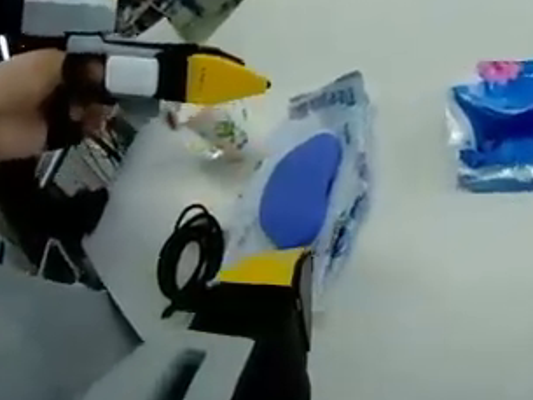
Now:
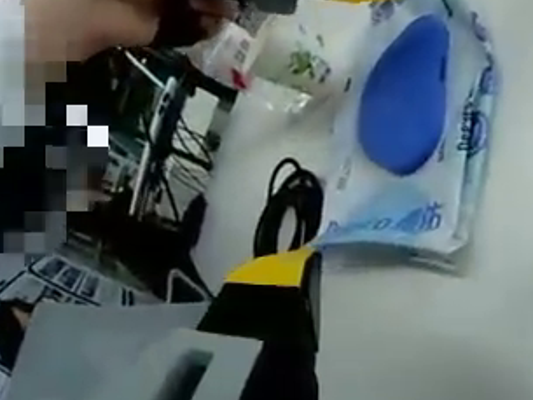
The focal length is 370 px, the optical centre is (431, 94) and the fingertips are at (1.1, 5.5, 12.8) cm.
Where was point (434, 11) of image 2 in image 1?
[336, 133]
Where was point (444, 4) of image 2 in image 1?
[345, 131]
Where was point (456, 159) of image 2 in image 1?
[324, 256]
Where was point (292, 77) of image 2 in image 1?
[216, 138]
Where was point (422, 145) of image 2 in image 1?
[303, 235]
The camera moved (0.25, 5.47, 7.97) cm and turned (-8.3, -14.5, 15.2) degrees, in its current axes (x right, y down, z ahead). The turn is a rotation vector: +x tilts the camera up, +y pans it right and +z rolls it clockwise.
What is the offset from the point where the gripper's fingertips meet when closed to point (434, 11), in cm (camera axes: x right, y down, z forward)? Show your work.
Same point in image 1: (336, 133)
Lens distortion: small
Corrected for the turn = (336, 133) rotated by (8.3, 14.5, -15.2) degrees = (437, 90)
Parallax in y = 90 − 11 = 79 px
Pixels from centre = 90 − 94 = -4 px
Depth = (focal length × move down − pixels from centre × move ahead) ÷ parallax = (370 × 5.47 − (-4) × 7.97) ÷ 79 = (2023.9 − (-31.88)) ÷ 79 = 2055.78 ÷ 79 = 26.0 cm
Right of the camera ≈ 0.2 cm
Down from the camera ≈ -6.0 cm
From the fingertips = (right, down, depth) − fingertips = (0.2, -6.0, 26.0) − (1.1, 5.5, 12.8) = (-0.9, -11.5, 13.2) cm
Between the fingers? no
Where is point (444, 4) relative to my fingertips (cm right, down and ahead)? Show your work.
Same point in image 1: (345, 131)
Lens distortion: small
Corrected for the turn = (345, 131) rotated by (8.3, 14.5, -15.2) degrees = (445, 86)
Parallax in y = 86 − 4 = 82 px
Pixels from centre = 86 − 94 = -8 px
Depth = (focal length × move down − pixels from centre × move ahead) ÷ parallax = (370 × 5.47 − (-8) × 7.97) ÷ 82 = (2023.9 − (-63.76)) ÷ 82 = 2087.66 ÷ 82 = 25.5 cm
Right of the camera ≈ 0.9 cm
Down from the camera ≈ -6.4 cm
From the fingertips = (right, down, depth) − fingertips = (0.9, -6.4, 25.5) − (1.1, 5.5, 12.8) = (-0.2, -11.9, 12.7) cm
Between the fingers? no
